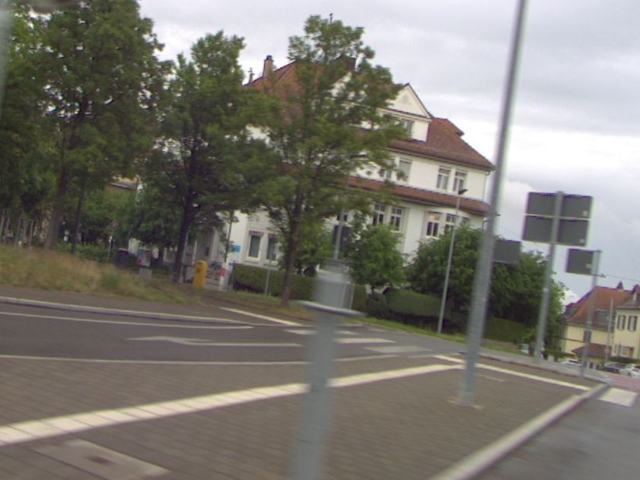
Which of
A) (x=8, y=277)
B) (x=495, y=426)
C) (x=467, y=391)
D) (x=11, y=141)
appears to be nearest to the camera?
(x=495, y=426)

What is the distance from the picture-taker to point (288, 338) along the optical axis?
53.5ft

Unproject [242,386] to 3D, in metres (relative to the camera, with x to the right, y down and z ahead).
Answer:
(-0.87, 1.57, 8.34)

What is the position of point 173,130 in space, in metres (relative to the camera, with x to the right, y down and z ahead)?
(-5.21, -3.79, 26.51)

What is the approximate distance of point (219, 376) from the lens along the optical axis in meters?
8.69

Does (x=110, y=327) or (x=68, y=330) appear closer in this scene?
(x=68, y=330)

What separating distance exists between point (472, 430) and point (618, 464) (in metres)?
1.54

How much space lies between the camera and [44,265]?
18016 mm

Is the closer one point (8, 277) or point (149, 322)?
point (149, 322)

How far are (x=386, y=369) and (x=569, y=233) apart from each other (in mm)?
10539

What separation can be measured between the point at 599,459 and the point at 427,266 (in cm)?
4043

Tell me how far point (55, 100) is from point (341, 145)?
968 centimetres

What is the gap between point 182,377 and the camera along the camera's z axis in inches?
321

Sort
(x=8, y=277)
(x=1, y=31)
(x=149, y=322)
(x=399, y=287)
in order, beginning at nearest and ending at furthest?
1. (x=1, y=31)
2. (x=149, y=322)
3. (x=8, y=277)
4. (x=399, y=287)

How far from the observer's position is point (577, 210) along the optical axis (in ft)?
70.9

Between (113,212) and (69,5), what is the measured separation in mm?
57145

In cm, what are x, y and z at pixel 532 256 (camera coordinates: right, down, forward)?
(1336, 107, 5240)

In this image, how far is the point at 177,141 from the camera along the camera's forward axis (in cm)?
2691

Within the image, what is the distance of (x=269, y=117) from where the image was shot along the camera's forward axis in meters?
25.4

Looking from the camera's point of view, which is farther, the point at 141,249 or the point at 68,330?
the point at 141,249

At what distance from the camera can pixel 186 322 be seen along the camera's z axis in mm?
15669

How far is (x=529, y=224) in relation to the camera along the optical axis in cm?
2209

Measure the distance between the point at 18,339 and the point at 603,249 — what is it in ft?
49.6
